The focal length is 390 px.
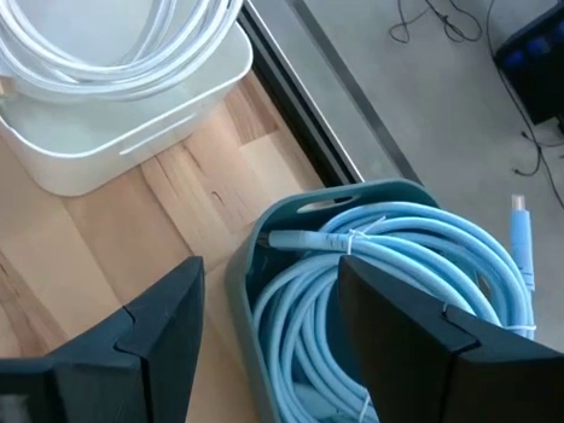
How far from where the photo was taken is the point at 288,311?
225 millimetres

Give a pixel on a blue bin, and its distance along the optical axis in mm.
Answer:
(274,256), 245 mm

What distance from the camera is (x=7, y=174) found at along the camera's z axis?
21.8 cm

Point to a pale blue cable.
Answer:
(422, 272)

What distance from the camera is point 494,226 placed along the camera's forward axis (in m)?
1.83

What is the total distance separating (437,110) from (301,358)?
1870 millimetres

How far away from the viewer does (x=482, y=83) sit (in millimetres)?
2116

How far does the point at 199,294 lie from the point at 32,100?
218 millimetres

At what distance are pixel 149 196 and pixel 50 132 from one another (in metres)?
0.07

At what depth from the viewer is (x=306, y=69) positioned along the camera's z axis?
5.123ft

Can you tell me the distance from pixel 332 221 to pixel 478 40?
95.41 inches

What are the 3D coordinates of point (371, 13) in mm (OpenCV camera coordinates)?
(412, -920, 1867)

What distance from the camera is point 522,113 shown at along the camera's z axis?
220.9cm

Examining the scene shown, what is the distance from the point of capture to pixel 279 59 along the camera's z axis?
1.076 feet

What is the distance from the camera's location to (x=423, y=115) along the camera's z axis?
5.970ft

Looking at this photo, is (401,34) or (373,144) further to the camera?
(401,34)

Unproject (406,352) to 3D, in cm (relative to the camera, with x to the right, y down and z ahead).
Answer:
(2.4, 2.8, 8.0)

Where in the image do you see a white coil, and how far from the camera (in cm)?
(100, 39), 26.6 cm

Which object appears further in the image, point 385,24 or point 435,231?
point 385,24

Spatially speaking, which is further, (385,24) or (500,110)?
(500,110)
